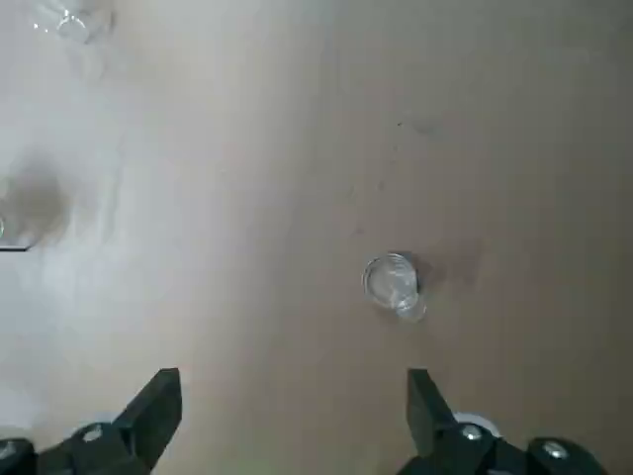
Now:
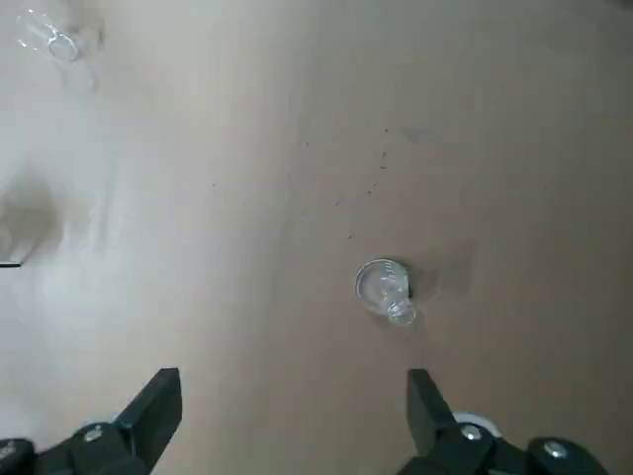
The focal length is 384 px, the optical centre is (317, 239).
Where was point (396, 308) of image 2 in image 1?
[403, 303]
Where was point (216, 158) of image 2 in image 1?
[226, 148]
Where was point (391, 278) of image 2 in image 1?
[399, 272]
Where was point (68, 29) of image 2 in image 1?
[80, 11]
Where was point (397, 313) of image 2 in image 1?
[404, 307]
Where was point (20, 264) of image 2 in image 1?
[26, 249]
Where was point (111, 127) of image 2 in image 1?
[121, 113]
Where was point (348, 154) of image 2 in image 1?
[359, 148]
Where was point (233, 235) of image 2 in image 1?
[242, 225]
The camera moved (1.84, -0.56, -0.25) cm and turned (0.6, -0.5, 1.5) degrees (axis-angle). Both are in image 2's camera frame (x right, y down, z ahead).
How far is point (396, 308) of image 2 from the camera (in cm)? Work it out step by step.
Same point in image 1: (403, 303)
Lens distortion: small
Corrected for the turn = (403, 303) rotated by (-0.6, 0.5, -1.5) degrees = (408, 305)
Disparity in x = 408 − 396 = 12 px
Pixels from centre = 408 − 317 = 91 px
Depth = (focal length × move right − pixels from centre × move ahead) ÷ disparity = (384 × 1.84 − 91 × (-0.25)) ÷ 12 = (706.56 − (-22.75)) ÷ 12 = 729.31 ÷ 12 = 60.8 cm
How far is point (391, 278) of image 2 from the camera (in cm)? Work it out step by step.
Same point in image 1: (399, 272)
Lens distortion: small
Corrected for the turn = (399, 272) rotated by (-0.6, 0.5, -1.5) degrees = (403, 274)
Disparity in x = 403 − 391 = 12 px
Pixels from centre = 403 − 317 = 86 px
Depth = (focal length × move right − pixels from centre × move ahead) ÷ disparity = (384 × 1.84 − 86 × (-0.25)) ÷ 12 = (706.56 − (-21.5)) ÷ 12 = 728.06 ÷ 12 = 60.7 cm
